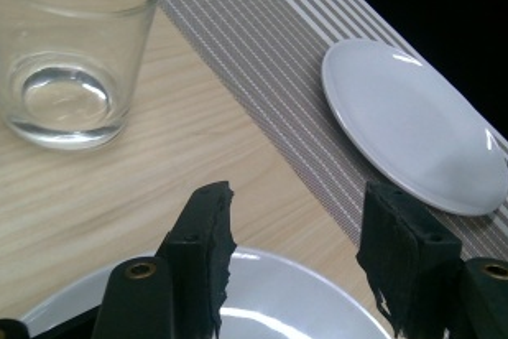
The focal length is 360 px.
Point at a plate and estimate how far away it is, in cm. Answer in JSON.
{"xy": [415, 125], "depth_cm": 33.2}
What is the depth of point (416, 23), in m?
0.496
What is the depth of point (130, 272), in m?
0.068
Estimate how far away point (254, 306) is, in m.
0.170
